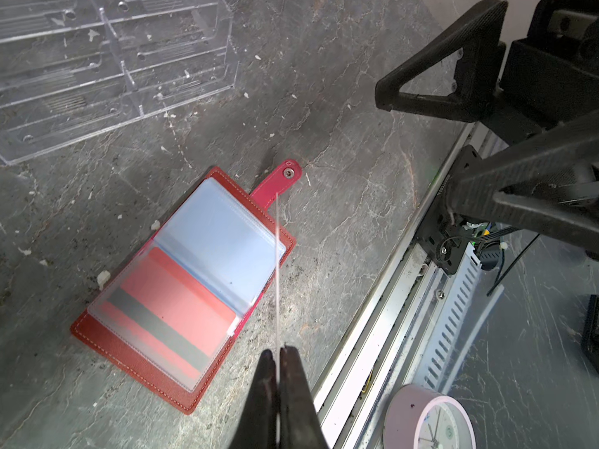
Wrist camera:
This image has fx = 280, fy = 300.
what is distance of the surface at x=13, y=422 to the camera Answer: 166 millimetres
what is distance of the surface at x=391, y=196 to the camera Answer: 358 millimetres
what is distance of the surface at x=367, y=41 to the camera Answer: 395 millimetres
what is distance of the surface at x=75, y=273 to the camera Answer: 192 millimetres
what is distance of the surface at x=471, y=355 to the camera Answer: 366 millimetres
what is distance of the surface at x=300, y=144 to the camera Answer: 306 millimetres
